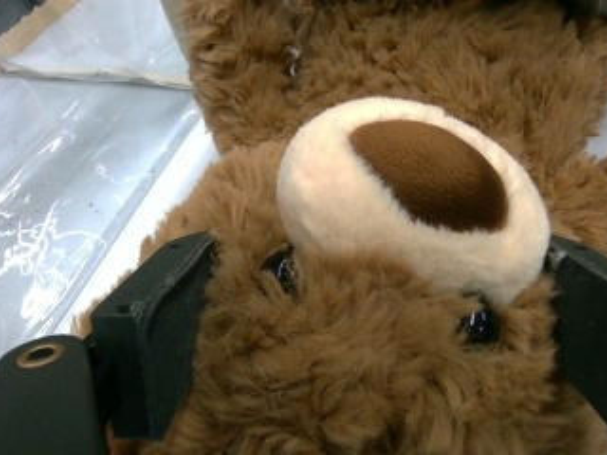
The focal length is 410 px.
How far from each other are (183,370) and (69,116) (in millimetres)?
296

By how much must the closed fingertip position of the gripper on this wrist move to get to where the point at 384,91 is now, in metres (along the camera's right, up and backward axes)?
(0.010, 0.055, -0.031)

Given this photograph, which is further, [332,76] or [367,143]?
[332,76]

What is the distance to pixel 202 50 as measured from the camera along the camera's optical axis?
0.164 metres

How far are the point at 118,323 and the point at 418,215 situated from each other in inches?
2.06

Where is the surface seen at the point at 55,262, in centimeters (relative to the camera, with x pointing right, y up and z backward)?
(-13.5, -1.9, -23.5)

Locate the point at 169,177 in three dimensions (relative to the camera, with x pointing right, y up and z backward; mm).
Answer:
(-81, 31, -259)

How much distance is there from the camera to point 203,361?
8.0 centimetres

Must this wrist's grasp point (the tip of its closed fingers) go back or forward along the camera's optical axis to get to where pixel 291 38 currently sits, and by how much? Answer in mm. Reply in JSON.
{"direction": "forward", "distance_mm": 46}

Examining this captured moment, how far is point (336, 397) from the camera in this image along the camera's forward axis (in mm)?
71

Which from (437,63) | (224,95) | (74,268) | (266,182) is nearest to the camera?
(266,182)

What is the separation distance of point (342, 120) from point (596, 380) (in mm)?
69

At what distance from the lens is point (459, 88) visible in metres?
0.134

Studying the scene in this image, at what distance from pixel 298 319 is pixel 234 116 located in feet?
0.369

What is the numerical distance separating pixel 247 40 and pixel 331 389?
0.437ft

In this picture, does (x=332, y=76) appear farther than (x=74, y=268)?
No

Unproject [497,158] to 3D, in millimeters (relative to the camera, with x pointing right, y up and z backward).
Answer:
(39, 14, -79)

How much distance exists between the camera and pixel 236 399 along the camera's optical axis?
7.6 centimetres

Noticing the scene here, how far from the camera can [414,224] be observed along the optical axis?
73mm

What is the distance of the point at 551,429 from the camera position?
75 millimetres

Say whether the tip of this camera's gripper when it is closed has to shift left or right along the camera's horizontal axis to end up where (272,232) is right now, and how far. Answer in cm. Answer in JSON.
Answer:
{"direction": "left", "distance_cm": 2.5}

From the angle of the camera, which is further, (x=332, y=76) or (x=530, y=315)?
(x=332, y=76)

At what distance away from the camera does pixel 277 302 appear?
0.259ft

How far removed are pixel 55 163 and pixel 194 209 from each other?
0.756ft

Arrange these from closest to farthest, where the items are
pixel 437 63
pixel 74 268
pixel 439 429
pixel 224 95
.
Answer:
pixel 439 429, pixel 437 63, pixel 224 95, pixel 74 268

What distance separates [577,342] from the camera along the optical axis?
0.247ft

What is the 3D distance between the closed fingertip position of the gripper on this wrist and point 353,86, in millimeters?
70
